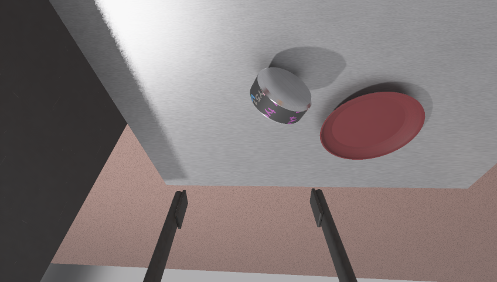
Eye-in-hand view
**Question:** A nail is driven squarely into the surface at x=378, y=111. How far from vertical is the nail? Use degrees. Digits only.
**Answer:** 0

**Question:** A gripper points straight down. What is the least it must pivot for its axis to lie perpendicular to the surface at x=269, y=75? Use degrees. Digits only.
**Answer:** 90

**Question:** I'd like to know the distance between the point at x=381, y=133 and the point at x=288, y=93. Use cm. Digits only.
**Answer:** 23

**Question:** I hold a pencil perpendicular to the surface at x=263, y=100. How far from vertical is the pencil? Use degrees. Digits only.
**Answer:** 43

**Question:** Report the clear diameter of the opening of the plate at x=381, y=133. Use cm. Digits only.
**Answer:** 16

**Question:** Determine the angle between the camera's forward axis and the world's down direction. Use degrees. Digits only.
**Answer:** 49

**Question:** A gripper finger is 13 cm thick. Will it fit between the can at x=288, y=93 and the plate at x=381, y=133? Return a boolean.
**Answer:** false

